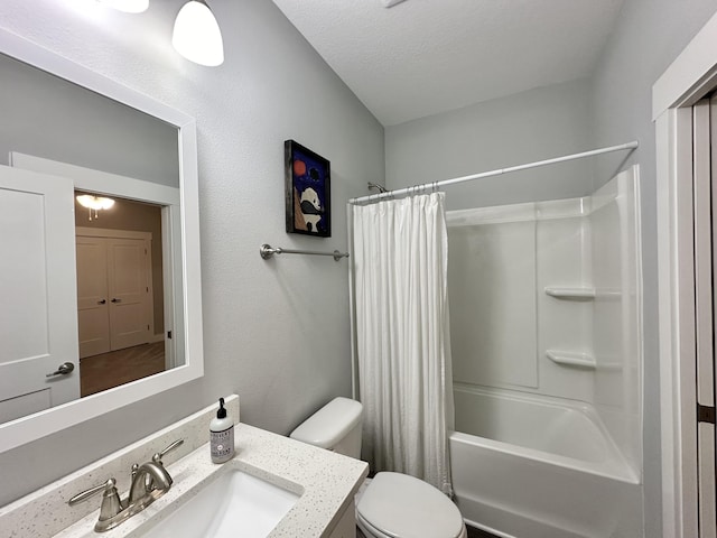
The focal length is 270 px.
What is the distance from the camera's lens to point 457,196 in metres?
2.09

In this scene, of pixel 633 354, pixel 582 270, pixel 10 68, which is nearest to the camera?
pixel 10 68

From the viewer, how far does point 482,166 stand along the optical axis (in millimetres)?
2016

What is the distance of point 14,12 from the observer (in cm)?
56

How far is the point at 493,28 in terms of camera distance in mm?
1324

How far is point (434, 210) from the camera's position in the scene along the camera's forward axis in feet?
4.75

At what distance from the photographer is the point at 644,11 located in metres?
1.01

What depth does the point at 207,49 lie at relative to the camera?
0.79 meters

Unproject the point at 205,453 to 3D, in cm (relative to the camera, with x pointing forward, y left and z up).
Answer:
(83, 47, -57)

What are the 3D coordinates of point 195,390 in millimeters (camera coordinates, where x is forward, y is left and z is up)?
(880, 530, -395)

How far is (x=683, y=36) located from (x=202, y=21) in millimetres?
1387

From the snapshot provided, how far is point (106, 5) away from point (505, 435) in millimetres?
2772

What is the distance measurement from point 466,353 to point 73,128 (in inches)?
90.1

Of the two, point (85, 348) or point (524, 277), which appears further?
point (524, 277)

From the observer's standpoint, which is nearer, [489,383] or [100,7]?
[100,7]

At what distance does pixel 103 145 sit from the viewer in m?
0.71

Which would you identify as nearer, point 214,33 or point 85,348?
point 85,348

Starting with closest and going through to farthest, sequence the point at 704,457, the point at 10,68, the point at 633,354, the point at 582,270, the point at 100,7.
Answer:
1. the point at 10,68
2. the point at 100,7
3. the point at 704,457
4. the point at 633,354
5. the point at 582,270

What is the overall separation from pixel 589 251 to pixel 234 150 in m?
2.07

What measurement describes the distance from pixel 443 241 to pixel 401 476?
3.81ft

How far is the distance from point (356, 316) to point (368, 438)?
75 centimetres

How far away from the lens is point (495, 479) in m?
1.34

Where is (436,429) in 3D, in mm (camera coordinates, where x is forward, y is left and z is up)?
(1428, -410, -847)
